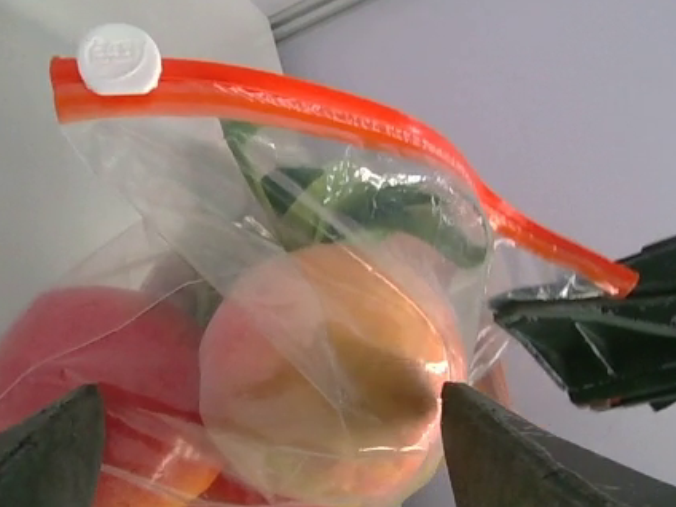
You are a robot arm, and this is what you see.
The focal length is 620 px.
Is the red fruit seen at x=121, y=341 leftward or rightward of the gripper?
left

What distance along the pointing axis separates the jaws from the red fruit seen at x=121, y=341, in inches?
about 0.6 in

